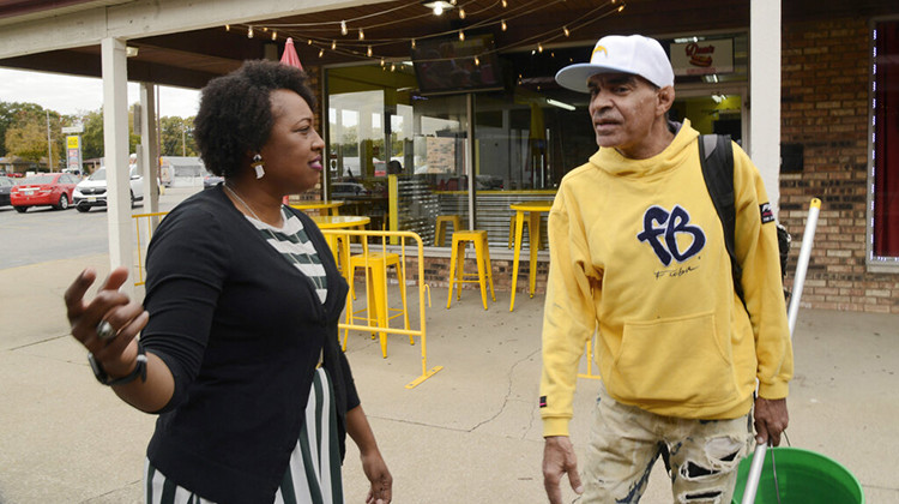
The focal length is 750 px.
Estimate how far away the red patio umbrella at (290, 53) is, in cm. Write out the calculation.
Edge pixels: (289, 37), (300, 69)
True size: about 28.7 cm
Size in the image = sqrt((300 - 289)^2 + (69 - 37)^2) = 34 px
Depth = focal length * true size / size in the image = 750 * 28.7 / 34 = 633.1 cm
